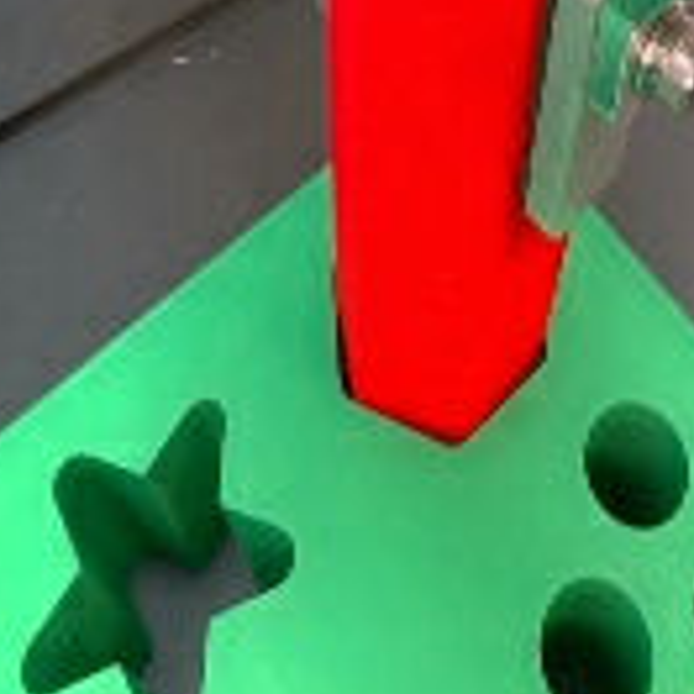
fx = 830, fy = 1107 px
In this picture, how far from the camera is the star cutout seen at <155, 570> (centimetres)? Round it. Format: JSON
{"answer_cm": 23}
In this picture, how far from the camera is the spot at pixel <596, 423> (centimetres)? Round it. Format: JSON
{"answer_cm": 18}
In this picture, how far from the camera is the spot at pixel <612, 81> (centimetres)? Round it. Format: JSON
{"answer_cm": 10}
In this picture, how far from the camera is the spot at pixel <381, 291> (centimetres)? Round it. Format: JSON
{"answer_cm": 15}
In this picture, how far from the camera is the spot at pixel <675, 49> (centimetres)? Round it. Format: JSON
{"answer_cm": 10}
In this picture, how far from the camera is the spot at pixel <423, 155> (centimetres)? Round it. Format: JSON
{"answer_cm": 13}
